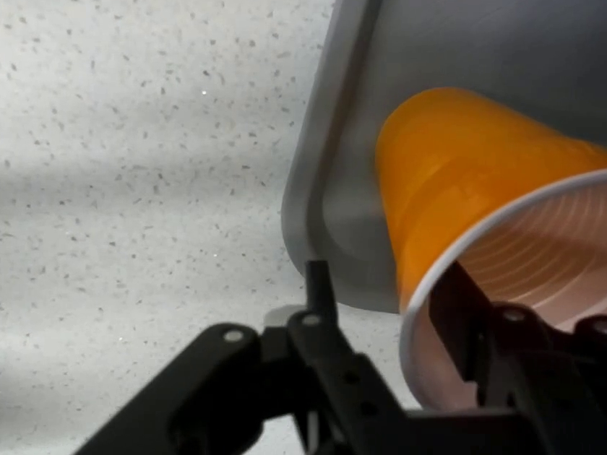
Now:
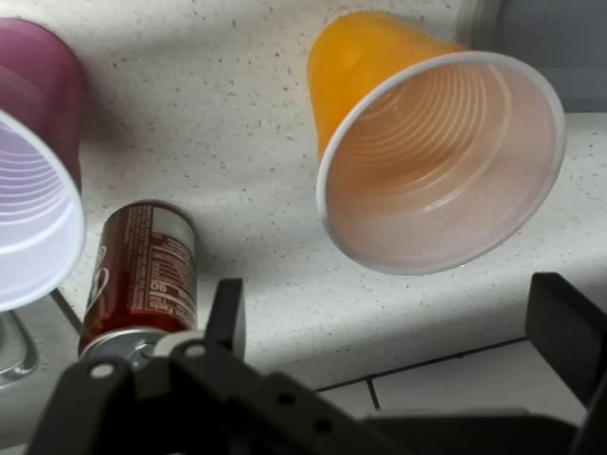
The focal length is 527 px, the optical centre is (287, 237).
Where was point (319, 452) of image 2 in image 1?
on the gripper
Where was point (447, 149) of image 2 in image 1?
hidden
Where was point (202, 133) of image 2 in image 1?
out of view
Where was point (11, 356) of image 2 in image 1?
out of view
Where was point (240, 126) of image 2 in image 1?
[20, 269]
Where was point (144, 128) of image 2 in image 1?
out of view
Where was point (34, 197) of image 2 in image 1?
out of view
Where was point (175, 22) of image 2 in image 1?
out of view
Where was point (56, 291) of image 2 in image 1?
out of view
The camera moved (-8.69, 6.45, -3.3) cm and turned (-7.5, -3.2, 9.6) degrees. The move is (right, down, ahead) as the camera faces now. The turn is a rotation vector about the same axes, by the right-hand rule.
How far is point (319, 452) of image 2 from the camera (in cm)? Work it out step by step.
In image 1: it moves with the camera, so can't triangulate
Estimated depth ≈ 7.7 cm
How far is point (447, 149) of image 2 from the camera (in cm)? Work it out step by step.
In image 1: hidden, so can't triangulate
Estimated depth ≈ 24.3 cm
